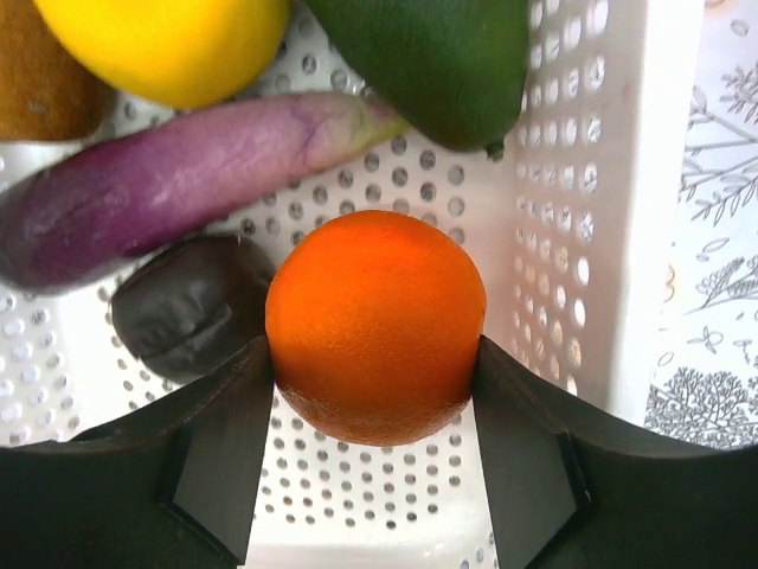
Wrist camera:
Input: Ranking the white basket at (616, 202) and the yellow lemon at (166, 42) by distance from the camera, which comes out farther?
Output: The yellow lemon.
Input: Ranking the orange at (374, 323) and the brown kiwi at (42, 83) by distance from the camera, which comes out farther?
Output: The brown kiwi.
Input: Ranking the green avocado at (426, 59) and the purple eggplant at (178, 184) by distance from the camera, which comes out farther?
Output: The purple eggplant.
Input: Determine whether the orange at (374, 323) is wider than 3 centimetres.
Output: Yes.
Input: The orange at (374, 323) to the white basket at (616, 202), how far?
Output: 6 centimetres.
